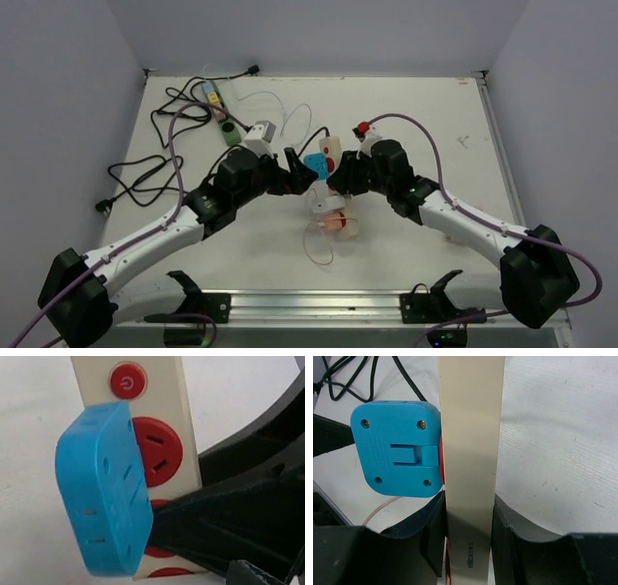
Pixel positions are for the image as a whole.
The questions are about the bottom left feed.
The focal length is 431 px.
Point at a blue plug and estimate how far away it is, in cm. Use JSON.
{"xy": [102, 494], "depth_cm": 15.2}
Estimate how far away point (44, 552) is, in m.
0.337
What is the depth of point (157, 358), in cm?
18.1
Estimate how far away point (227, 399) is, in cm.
52.1
